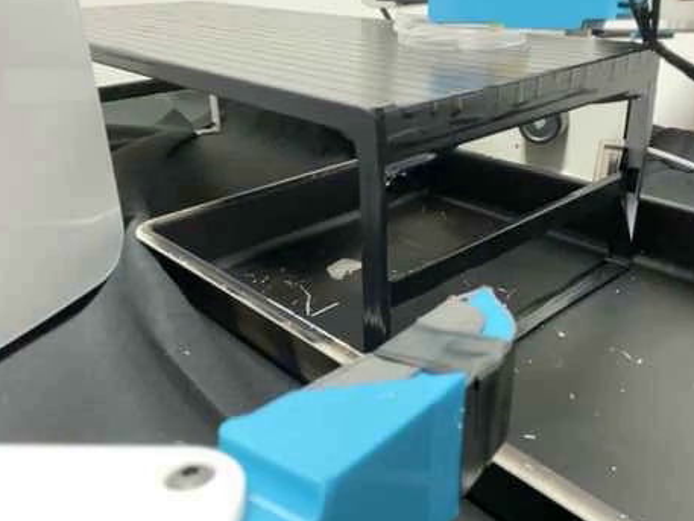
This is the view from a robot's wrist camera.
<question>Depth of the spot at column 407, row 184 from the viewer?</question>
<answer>around 0.587 metres</answer>
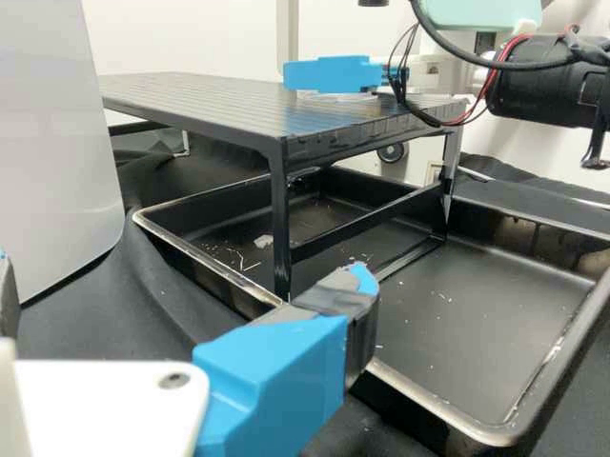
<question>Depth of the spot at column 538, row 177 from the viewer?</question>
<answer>around 0.707 metres</answer>
